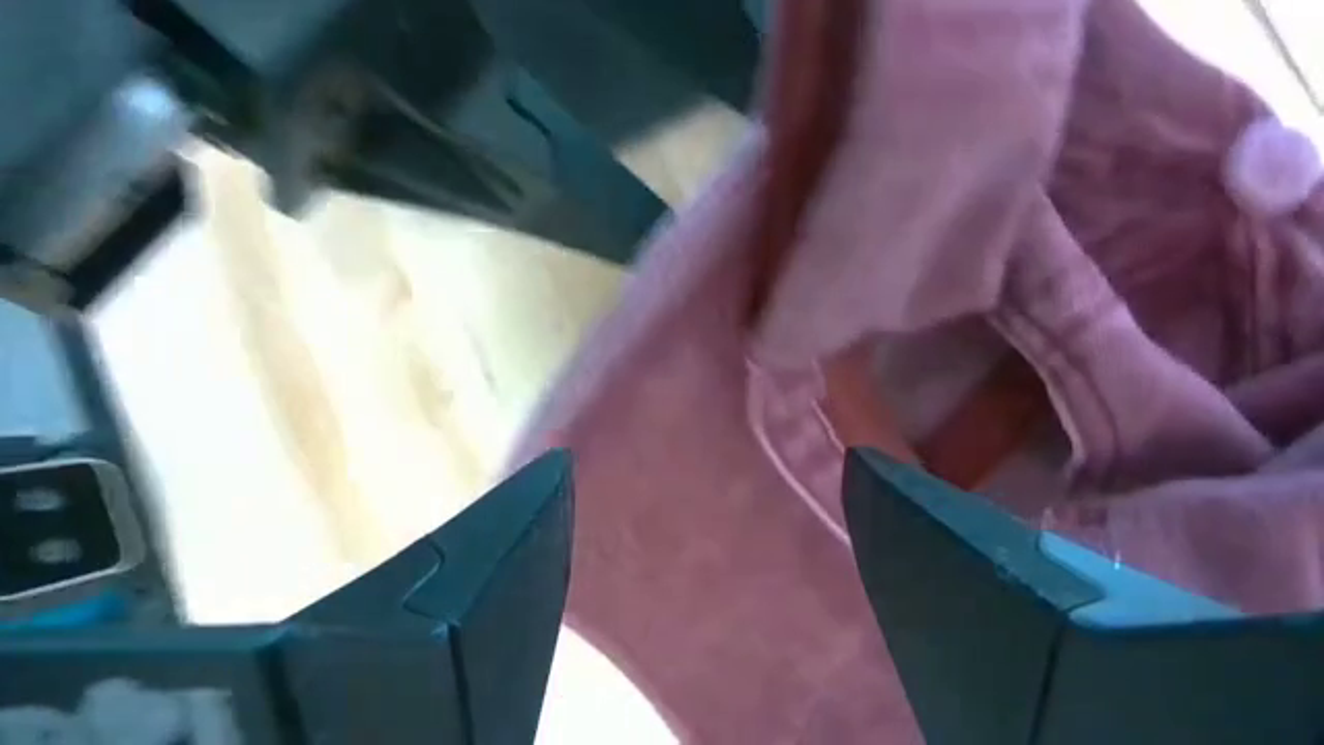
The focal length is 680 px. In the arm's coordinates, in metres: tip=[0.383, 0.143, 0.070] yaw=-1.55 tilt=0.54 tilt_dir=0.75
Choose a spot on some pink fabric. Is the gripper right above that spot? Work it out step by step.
Pink fabric: at (1031, 226)
Spot straight below the gripper: (793, 456)
Gap right in the image: about 0.052 m
Gap up in the image: about 0.052 m
Image right, in the arm's axes = (cos(yaw), sin(yaw)) = (cos(-1.55), sin(-1.55)) = (0.021, -1.000)
Image up, in the arm's axes = (-sin(yaw), cos(yaw)) = (1.000, 0.021)
Move = gap right * image right + gap up * image up = 0.052 * (0.021, -1.000) + 0.052 * (1.000, 0.021) = (0.053, -0.051) m
Target = tip + move = (0.383, 0.143) + (0.053, -0.051) = (0.436, 0.092) m
Distance to move = sqrt(0.053^2 + (-0.051)^2) = 0.074 m
Lined up (within 0.02 m)? 0.074 >= 0.02, so no
